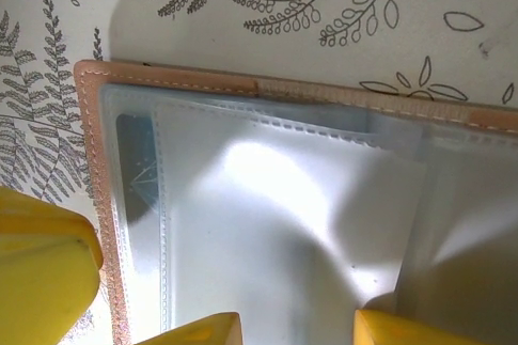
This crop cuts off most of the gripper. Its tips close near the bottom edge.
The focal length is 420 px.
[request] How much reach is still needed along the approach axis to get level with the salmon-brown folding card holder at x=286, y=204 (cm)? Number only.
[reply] 1.3
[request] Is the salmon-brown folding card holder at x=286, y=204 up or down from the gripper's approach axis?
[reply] up
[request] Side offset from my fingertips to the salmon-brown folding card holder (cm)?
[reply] 0.3 left
